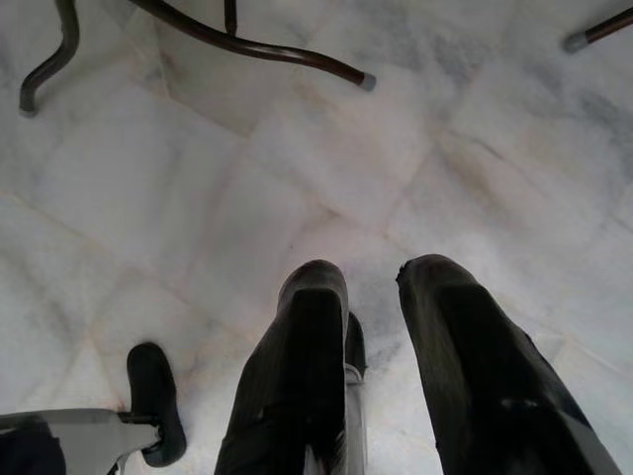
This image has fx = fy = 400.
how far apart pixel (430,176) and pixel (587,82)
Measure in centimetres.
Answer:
approx 28.7 cm
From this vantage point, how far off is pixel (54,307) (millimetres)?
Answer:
Close to 707 mm.
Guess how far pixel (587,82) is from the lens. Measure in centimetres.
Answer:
Depth: 62.9 cm.
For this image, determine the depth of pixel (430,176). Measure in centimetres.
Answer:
It's roughly 64.5 cm from the lens.
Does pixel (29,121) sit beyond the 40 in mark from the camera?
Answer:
no
